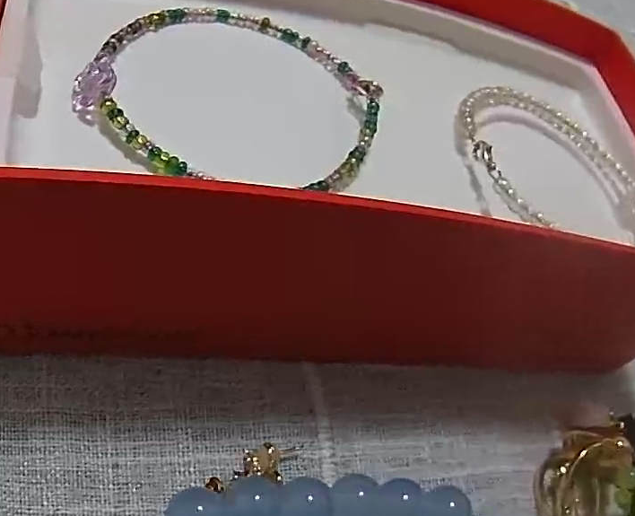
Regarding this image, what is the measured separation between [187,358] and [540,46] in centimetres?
13.1

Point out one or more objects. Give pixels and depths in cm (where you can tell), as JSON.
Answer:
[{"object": "red rectangular cardboard box", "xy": [313, 295], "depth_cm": 11.2}, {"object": "clear crystal bracelet", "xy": [564, 170]}, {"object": "thin green-and-purple seed-bead bracelet", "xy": [232, 98]}]

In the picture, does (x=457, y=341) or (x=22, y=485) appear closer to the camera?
(x=22, y=485)

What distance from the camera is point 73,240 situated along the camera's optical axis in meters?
0.088

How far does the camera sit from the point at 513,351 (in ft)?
0.475

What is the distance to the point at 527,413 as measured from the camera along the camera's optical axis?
14.9 centimetres

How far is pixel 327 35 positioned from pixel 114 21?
4.7 centimetres

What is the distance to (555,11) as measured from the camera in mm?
169

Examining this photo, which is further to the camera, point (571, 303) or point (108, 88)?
point (571, 303)

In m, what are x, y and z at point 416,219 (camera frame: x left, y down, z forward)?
(-0.015, -0.006, 0.098)

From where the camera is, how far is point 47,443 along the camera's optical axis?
0.103m

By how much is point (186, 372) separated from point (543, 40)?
13.8cm

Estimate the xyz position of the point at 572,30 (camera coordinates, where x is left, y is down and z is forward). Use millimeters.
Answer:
(-77, -69, 174)

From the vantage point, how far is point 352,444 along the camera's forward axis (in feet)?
0.414

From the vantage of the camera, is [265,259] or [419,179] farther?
[419,179]

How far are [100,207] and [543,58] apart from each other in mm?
138

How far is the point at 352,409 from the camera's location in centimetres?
13.1

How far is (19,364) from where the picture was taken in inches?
4.30
